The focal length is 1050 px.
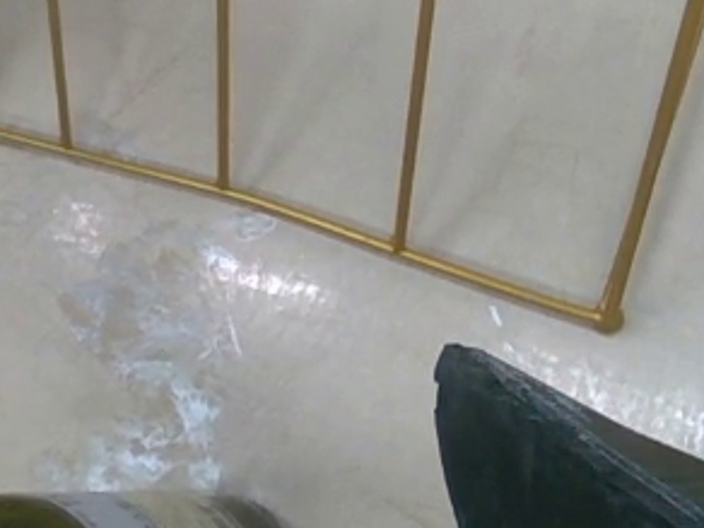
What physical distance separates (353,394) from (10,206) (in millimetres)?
201

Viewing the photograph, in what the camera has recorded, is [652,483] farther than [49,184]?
No

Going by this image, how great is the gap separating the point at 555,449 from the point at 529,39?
1.212 ft

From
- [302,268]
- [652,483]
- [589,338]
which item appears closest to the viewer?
[652,483]

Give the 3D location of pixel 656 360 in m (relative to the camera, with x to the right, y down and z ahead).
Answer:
(0.115, 0.037, 0.437)

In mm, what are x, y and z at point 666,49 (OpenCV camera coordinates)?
(125, -88, 459)

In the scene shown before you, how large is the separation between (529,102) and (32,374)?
0.859ft

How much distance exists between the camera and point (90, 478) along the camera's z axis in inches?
18.87

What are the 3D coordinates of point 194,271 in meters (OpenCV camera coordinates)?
(-0.075, 0.003, 0.488)

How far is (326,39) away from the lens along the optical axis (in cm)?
49.5

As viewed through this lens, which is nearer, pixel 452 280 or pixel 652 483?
pixel 652 483

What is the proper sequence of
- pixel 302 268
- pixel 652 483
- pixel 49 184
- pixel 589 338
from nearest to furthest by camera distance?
pixel 652 483 < pixel 589 338 < pixel 302 268 < pixel 49 184

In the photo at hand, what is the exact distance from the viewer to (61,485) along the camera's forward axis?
0.48 meters

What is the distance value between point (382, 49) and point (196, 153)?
9.9cm

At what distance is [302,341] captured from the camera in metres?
0.47

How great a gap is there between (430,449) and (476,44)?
0.581 feet

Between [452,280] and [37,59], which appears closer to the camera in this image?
[452,280]

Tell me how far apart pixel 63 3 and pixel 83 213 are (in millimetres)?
117

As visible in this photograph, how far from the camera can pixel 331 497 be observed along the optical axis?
0.45 meters

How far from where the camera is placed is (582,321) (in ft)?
1.46

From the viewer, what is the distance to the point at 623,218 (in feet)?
1.48

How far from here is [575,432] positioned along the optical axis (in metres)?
0.12

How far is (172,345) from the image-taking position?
48.3cm
